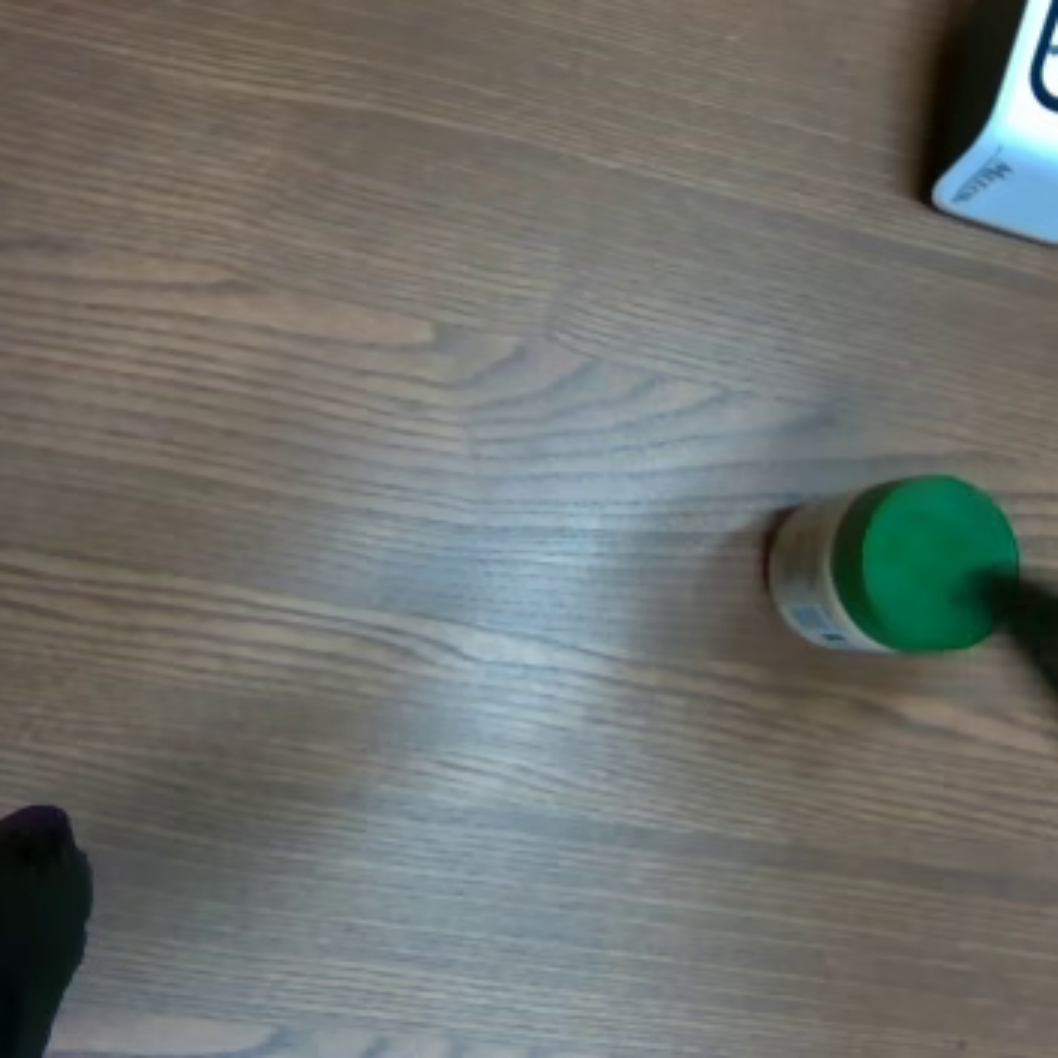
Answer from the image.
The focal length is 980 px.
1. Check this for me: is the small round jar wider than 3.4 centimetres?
Yes.
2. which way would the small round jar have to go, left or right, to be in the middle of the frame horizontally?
left
